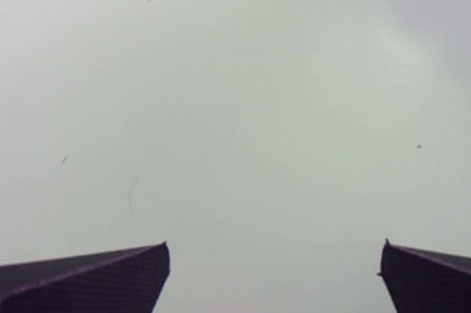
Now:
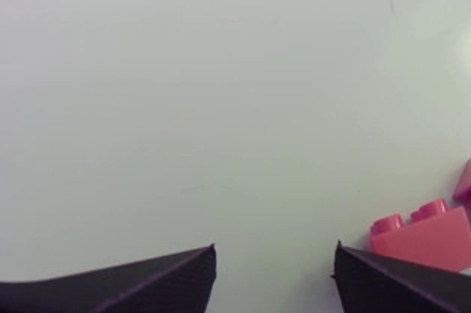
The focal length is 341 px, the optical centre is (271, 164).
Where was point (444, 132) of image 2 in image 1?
[174, 308]
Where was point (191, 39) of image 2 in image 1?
[36, 257]
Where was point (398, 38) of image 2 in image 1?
[135, 234]
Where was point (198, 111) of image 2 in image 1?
hidden
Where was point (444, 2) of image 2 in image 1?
[167, 180]
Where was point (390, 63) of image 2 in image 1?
hidden
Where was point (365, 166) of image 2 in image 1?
out of view
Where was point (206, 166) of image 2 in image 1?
out of view
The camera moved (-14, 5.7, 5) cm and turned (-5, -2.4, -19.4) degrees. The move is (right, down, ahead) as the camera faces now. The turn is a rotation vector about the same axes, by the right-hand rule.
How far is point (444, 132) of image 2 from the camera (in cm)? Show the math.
Match in image 1: (174, 308)
Lens distortion: too large to triangulate
Estimated depth ≈ 13.0 cm
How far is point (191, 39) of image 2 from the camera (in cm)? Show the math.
Match in image 1: (36, 257)
Lens distortion: too large to triangulate
Estimated depth ≈ 17.0 cm
